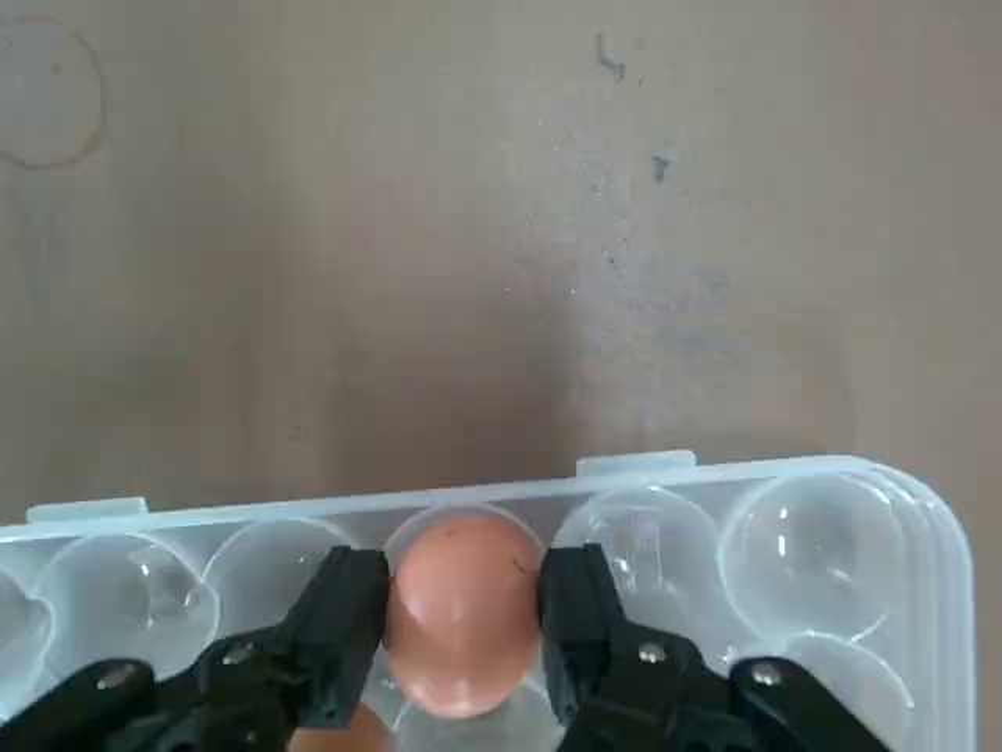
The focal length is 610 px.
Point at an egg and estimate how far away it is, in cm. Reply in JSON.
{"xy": [461, 610], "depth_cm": 12.0}
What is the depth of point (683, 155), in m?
0.181
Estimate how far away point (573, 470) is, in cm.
18.9
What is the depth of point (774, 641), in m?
0.170
